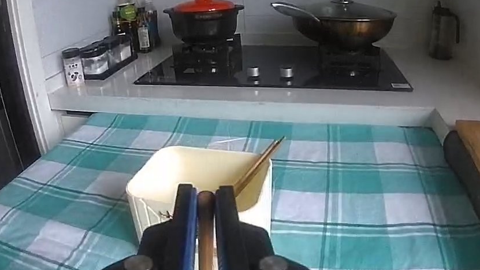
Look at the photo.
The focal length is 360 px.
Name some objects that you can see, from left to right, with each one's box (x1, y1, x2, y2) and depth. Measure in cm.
- cream plastic container: [126, 146, 272, 240]; 46.1 cm
- black gas stove: [135, 35, 412, 92]; 106.2 cm

